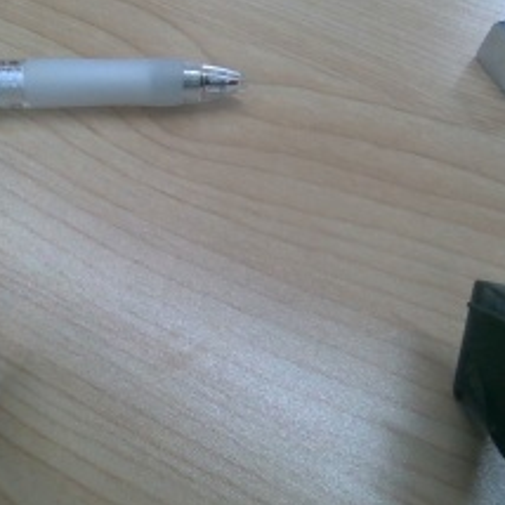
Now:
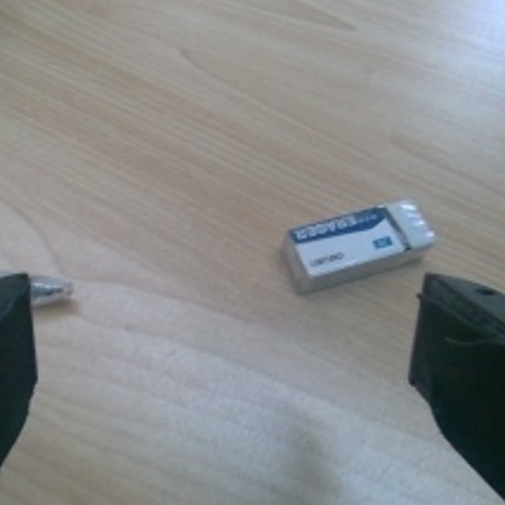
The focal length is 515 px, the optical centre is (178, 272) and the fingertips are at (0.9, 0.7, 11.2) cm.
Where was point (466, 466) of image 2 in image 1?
out of view
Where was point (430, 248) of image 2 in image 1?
out of view
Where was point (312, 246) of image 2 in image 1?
out of view
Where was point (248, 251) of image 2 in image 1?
[438, 58]
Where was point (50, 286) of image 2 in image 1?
[224, 76]
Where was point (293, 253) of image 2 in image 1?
out of view
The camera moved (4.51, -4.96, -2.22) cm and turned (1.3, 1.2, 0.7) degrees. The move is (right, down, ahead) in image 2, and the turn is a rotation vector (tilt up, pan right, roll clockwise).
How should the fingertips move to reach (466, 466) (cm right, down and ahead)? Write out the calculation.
Match in image 1: out of view, so can't triangulate
Depth: about 13.4 cm
Right of the camera = (x - centre x) * depth / focal length = (466 - 178) * 13.4 / 515 = 7.5 cm
Down from the camera = (y - centre y) * depth / focal length = (466 - 272) * 13.4 / 515 = 5.0 cm
Offset = (right, down, depth) - fingertips = (7.5, 5.0, 13.4) - (0.9, 0.7, 11.2) = (6.6, 4.3, 2.2) cm
Between the fingers? no
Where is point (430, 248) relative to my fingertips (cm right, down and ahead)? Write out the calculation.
Match in image 1: out of view, so can't triangulate
Depth: about 15.7 cm
Right of the camera = (x - centre x) * depth / focal length = (430 - 178) * 15.7 / 515 = 7.7 cm
Down from the camera = (y - centre y) * depth / focal length = (248 - 272) * 15.7 / 515 = -0.7 cm
Offset = (right, down, depth) - fingertips = (7.7, -0.7, 15.7) - (0.9, 0.7, 11.2) = (6.8, -1.4, 4.5) cm
Between the fingers? no
